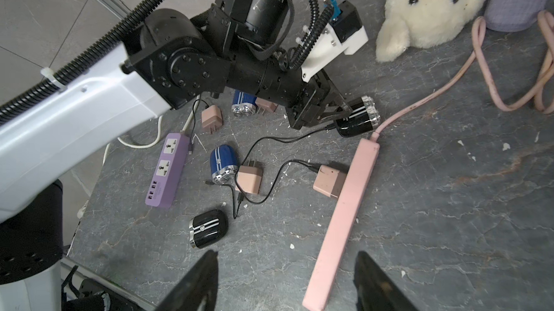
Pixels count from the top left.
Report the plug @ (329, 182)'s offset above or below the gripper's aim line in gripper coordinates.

down 111 mm

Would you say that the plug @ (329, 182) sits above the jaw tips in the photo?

yes

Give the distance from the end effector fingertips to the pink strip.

239 mm

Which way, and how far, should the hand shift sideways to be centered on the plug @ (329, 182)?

right 61 mm

